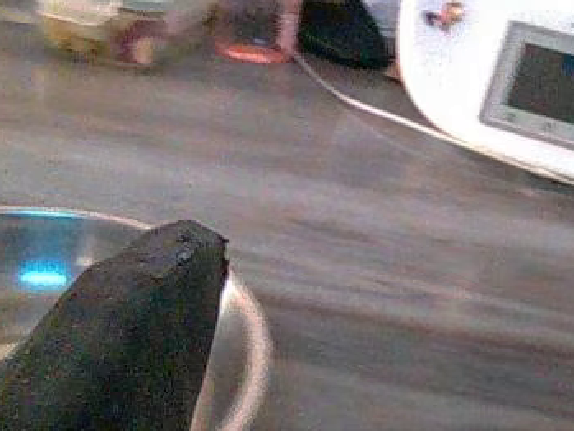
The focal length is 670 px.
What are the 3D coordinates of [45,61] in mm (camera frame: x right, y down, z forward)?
(-176, -114, 517)

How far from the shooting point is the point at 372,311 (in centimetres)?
29.2

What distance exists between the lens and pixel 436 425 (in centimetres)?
23.6

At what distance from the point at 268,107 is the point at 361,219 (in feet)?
0.54

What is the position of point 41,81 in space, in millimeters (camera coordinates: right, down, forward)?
(-166, -92, 479)

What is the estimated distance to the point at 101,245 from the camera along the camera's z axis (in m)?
0.26

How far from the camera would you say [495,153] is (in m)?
0.44

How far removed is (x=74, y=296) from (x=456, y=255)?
292mm

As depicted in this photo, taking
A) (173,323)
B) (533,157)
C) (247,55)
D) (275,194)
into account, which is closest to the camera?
(173,323)

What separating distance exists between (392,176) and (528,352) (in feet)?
0.57

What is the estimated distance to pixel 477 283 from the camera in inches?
12.76

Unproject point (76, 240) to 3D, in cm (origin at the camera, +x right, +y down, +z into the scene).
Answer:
(-7.8, 0.9, 26.2)

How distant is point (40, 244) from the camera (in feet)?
0.85

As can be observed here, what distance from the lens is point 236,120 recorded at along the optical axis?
0.47 meters

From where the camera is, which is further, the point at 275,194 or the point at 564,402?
the point at 275,194

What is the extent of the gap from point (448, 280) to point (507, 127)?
0.537 ft

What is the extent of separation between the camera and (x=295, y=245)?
33.2 cm

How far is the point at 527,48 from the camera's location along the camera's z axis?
45.3cm

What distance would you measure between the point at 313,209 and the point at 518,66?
7.72 inches

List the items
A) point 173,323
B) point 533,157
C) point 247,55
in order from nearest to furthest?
1. point 173,323
2. point 533,157
3. point 247,55

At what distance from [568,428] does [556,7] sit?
33.1 cm

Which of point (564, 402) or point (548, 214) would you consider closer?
point (564, 402)

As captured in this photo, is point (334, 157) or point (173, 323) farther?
point (334, 157)
